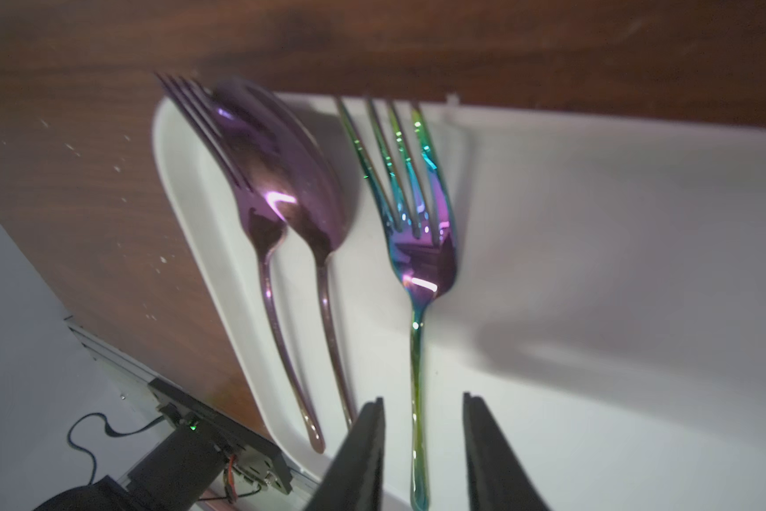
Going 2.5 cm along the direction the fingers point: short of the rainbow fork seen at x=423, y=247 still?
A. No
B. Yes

A

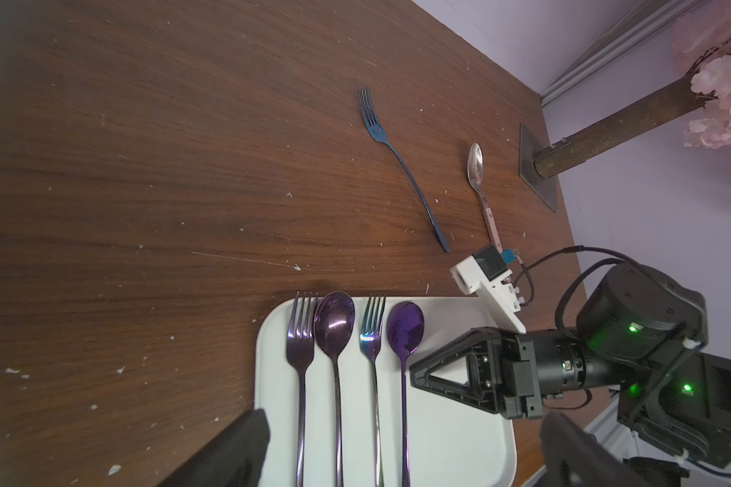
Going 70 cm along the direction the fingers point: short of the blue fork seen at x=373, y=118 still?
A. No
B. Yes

A

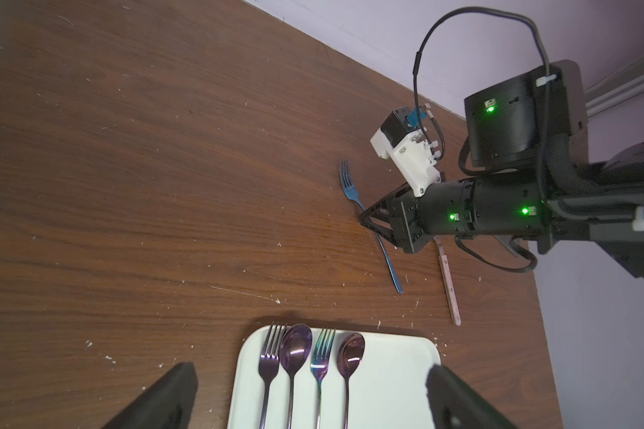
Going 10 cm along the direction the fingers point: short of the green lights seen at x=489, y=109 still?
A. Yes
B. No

A

